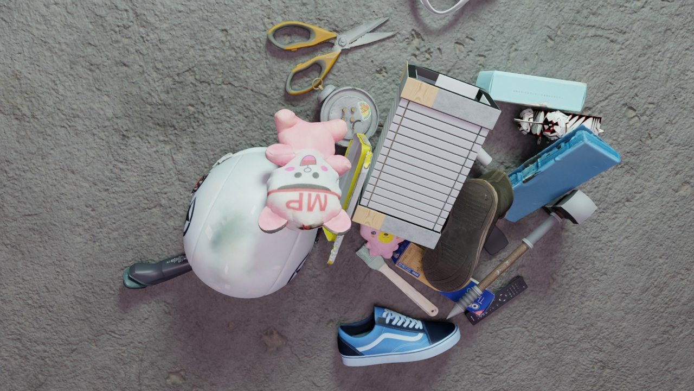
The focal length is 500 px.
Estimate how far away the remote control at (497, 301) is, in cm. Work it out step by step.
Edge pixels: (468, 319), (524, 279)
True size across the view: about 14.0 cm
Size in pixels = sqrt((524 - 468)^2 + (319 - 279)^2) = 69 px
Distance = focal length * true size / size in pixels = 500 * 14.0 / 69 = 101.4 cm
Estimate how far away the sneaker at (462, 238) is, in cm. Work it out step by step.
Edge pixels: (501, 170), (435, 288)
True size across the view: about 24.1 cm
Size in pixels = sqrt((501 - 435)^2 + (288 - 170)^2) = 135 px
Distance = focal length * true size / size in pixels = 500 * 24.1 / 135 = 89.3 cm
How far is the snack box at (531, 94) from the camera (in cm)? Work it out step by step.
Edge pixels: (475, 83), (585, 98)
True size across the view: about 19.7 cm
Size in pixels = sqrt((585 - 475)^2 + (98 - 83)^2) = 111 px
Distance = focal length * true size / size in pixels = 500 * 19.7 / 111 = 88.7 cm
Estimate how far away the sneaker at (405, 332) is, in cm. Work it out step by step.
Edge pixels: (337, 340), (459, 328)
True size across the view: about 23.9 cm
Size in pixels = sqrt((459 - 337)^2 + (340 - 328)^2) = 123 px
Distance = focal length * true size / size in pixels = 500 * 23.9 / 123 = 97.2 cm
